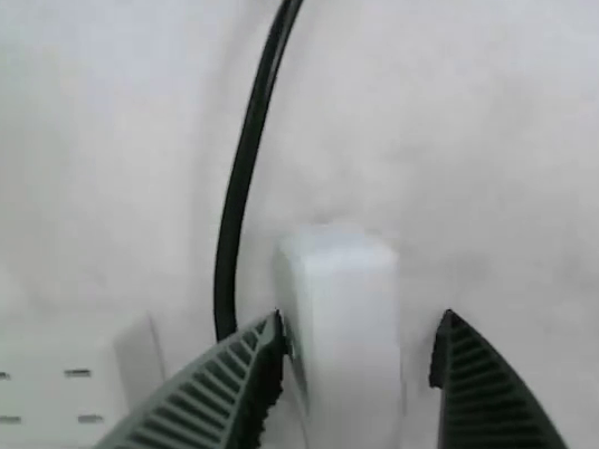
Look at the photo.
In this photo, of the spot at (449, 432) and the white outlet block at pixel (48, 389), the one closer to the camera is the spot at (449, 432).
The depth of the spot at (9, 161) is 11.5 centimeters.
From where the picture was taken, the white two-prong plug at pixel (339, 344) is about 10.2 centimeters away.
